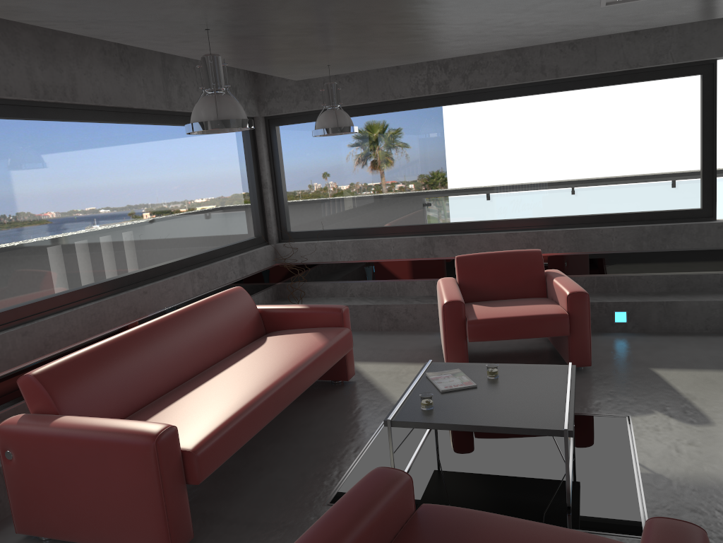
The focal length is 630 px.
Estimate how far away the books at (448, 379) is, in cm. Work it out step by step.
Opposite edges: (426, 373), (476, 386)
Real span ≈ 32.8 cm
Span in the image = √((476 − 426)² + (386 − 373)²) = 52 px
Depth = focal length × real span ÷ span in the image = 630 × 32.8 ÷ 52 = 397.4 cm
